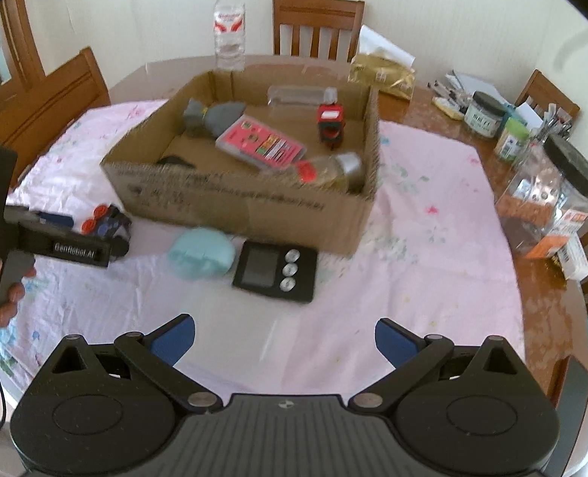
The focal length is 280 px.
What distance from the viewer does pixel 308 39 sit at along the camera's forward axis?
1021 millimetres

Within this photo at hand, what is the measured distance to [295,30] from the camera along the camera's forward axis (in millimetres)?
981

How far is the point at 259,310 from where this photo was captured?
0.733ft

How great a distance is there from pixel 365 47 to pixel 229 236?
478 millimetres

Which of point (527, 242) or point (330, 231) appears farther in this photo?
point (527, 242)

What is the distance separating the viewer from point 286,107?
34.8cm

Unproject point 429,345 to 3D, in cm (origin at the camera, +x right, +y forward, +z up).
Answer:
(4.5, 8.0, -3.5)

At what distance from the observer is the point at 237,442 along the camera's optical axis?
40 mm

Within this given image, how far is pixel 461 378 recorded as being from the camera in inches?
2.23

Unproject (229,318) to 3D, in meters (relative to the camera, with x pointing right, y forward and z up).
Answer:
(-0.053, 0.218, -0.065)

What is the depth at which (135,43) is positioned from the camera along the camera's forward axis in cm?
105.6

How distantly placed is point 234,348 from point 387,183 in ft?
0.817

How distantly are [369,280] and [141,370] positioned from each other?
0.213 m

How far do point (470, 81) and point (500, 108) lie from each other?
2.811 ft

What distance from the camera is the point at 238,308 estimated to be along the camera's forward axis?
223 millimetres

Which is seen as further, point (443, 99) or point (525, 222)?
point (443, 99)

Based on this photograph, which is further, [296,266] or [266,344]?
[296,266]
